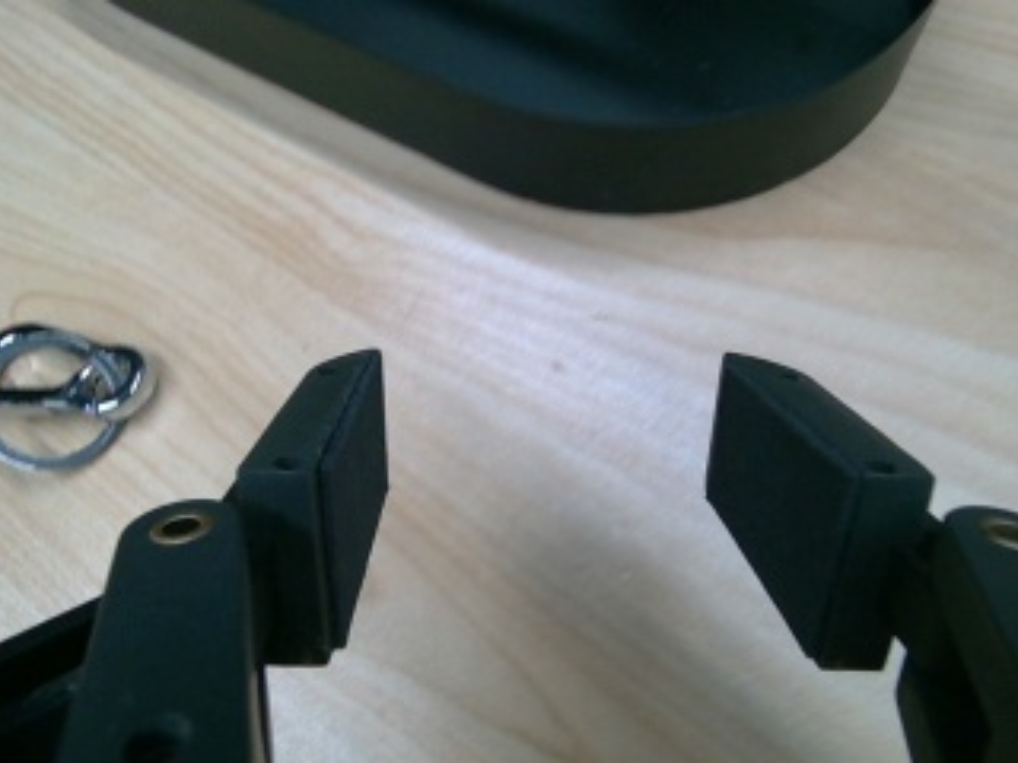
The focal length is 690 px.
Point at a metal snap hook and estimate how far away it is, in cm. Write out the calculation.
Position in the image: (106, 389)
Endpoints: (35, 468), (70, 333)
Span in the image = √((70 − 35)² + (468 − 333)²) = 139 px
Actual span ≈ 3.2 cm
Distance = focal length × actual span / span in the image = 690 × 3.2 / 139 = 15.9 cm
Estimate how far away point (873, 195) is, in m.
0.164
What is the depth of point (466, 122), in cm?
15.9
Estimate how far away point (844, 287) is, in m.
0.154
